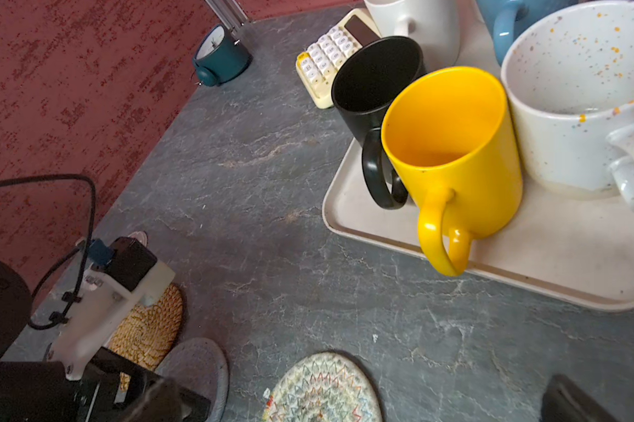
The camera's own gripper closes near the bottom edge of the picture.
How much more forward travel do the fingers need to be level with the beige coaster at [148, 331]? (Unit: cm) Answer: 23.8 centimeters from the fingertips.
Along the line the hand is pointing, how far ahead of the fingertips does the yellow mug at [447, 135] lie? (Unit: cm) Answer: 21.3 centimeters.
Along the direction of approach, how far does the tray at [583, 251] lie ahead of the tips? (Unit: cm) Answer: Estimated 14.2 centimeters.
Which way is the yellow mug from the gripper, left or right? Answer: Confirmed: right.
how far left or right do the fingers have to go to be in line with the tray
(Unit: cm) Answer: Looks like 15.6 centimeters to the right.
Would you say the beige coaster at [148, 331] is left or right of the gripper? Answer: Hmm, left.
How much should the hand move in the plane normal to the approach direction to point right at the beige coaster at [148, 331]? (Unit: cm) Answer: You'd move 22.4 centimeters to the left and 22.5 centimeters down.
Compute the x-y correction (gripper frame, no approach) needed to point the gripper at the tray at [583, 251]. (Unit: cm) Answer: In the tool frame, pointing the fingers straight at the tray at [583, 251] calls for a shift of 15.6 centimeters to the right and 5.9 centimeters down.
